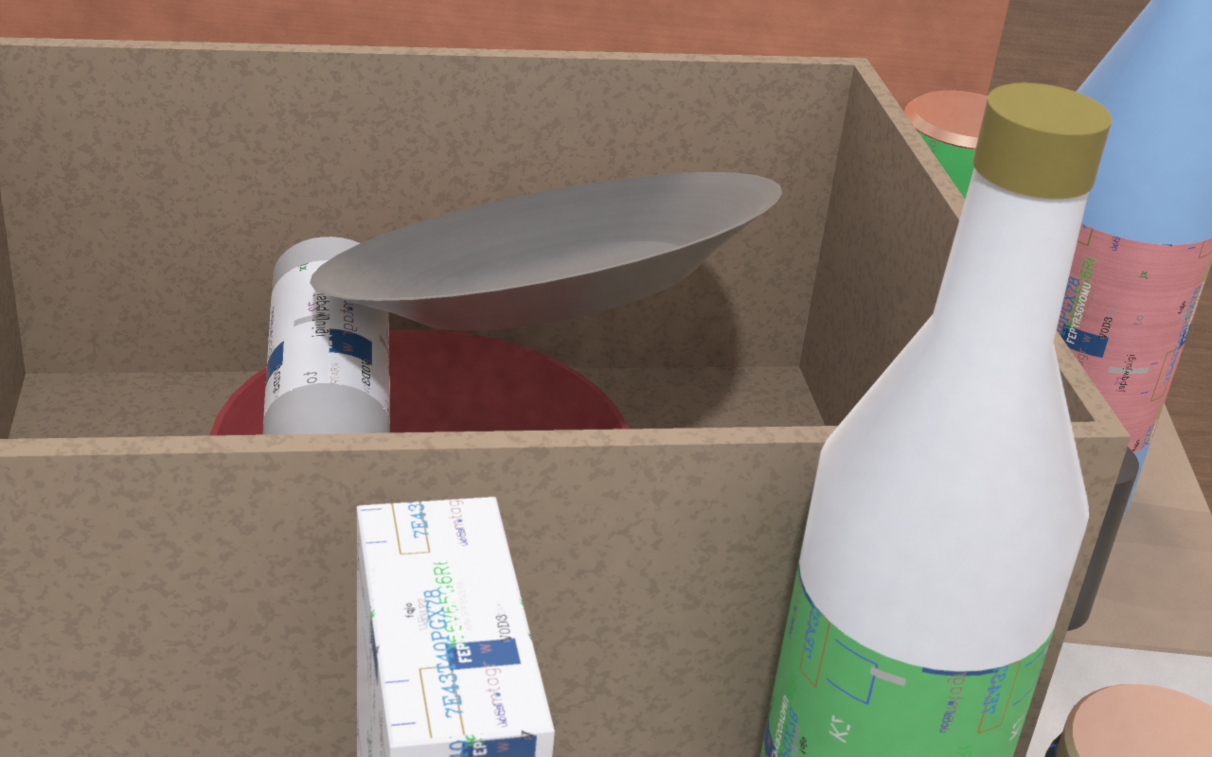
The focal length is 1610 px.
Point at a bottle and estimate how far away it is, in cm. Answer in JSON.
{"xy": [953, 479], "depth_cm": 42.0}
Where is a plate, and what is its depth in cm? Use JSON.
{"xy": [548, 251], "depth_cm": 70.0}
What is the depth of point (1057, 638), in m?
0.553
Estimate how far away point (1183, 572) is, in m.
0.725
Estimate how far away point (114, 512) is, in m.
0.466
